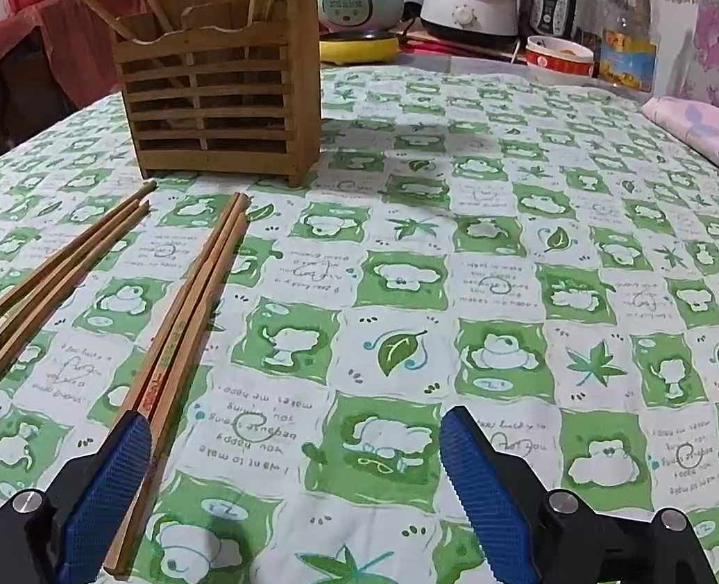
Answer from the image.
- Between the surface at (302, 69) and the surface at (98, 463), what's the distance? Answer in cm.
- Around 26.3 cm, point to point.
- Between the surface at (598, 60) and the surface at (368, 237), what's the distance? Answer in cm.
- Around 68.6 cm, point to point.
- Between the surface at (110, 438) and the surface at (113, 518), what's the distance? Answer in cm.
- Around 2.1 cm, point to point.
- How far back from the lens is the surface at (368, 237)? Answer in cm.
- Roughly 24.2 cm.
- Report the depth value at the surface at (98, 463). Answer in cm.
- Maybe 7.8 cm.
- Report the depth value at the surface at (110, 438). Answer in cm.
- Approximately 8.9 cm.
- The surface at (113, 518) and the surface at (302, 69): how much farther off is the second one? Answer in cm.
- Looks like 18.3 cm.
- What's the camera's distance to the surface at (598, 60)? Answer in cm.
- Estimated at 60.1 cm.
